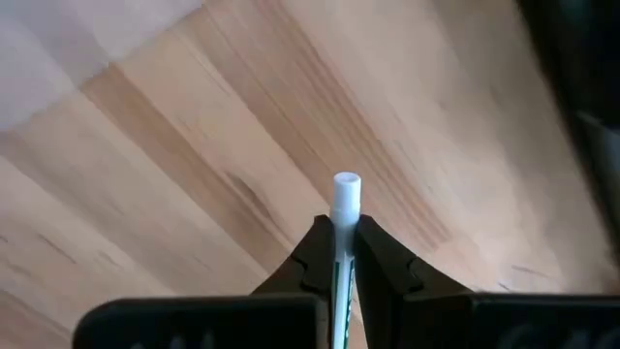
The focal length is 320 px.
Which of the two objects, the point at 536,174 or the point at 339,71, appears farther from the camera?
the point at 536,174

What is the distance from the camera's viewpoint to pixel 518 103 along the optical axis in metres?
0.125

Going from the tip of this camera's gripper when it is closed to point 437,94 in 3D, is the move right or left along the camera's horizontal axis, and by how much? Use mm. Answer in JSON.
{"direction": "right", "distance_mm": 36}

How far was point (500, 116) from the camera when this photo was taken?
5.00 inches

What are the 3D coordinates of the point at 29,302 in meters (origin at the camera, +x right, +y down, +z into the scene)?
(-0.145, 0.065, 0.158)

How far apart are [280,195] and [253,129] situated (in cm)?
3.2

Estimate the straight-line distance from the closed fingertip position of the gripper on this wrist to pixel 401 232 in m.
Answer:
0.050

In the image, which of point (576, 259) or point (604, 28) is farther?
point (576, 259)

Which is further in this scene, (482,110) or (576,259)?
(576,259)

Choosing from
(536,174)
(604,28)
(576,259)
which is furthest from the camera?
(576,259)

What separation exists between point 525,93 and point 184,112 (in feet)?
0.433

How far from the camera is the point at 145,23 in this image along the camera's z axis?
10.2cm

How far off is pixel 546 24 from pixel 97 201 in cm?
18.5

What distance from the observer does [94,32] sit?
0.335 ft

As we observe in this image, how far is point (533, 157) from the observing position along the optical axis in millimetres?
136

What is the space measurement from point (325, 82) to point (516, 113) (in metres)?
0.080

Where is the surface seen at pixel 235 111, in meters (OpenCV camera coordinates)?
(-0.030, -0.024, 0.118)

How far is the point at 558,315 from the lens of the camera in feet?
0.117

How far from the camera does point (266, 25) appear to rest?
10.5cm

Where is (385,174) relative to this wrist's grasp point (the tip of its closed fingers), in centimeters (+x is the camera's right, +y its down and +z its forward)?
(1.9, -1.8, 2.6)

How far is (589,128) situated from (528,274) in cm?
8.4

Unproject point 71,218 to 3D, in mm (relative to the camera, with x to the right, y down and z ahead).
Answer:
(-107, 19, 135)

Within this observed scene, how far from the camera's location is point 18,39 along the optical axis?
101 millimetres

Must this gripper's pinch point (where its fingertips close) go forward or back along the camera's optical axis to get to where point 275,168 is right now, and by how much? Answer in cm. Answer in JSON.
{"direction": "forward", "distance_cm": 2.1}

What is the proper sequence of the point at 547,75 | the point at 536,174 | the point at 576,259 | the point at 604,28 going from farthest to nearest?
the point at 576,259
the point at 536,174
the point at 547,75
the point at 604,28

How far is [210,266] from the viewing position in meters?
0.151

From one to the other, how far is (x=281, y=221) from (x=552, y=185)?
0.125 meters
